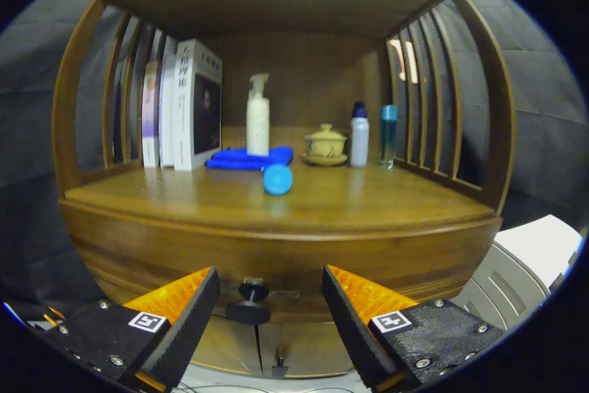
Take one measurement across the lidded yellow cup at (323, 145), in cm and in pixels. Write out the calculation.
Real span ~ 6.8 cm
Opposite edges: (307, 145), (344, 145)
Span in pixels = 344 - 307 = 37 px
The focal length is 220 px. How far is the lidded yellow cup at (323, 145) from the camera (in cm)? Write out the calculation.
Distance from the camera = focal length * real span / span in pixels = 220 * 6.8 / 37 = 40.4 cm
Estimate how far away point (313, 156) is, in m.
0.40
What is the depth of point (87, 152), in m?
0.62
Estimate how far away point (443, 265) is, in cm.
15.3
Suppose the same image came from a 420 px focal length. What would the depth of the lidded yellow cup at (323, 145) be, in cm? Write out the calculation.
Distance from the camera = focal length * real span / span in pixels = 420 * 6.8 / 37 = 77.2 cm
